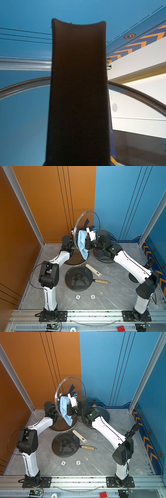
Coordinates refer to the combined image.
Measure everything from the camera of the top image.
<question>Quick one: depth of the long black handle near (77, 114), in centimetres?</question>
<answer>around 7.6 centimetres</answer>
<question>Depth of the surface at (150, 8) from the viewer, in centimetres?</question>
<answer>around 43.1 centimetres</answer>
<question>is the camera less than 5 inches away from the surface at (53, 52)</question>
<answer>yes</answer>
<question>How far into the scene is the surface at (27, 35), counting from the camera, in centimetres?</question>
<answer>around 50.4 centimetres</answer>
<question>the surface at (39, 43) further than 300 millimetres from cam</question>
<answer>yes</answer>
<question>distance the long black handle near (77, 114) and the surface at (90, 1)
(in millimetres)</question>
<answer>around 364 millimetres</answer>
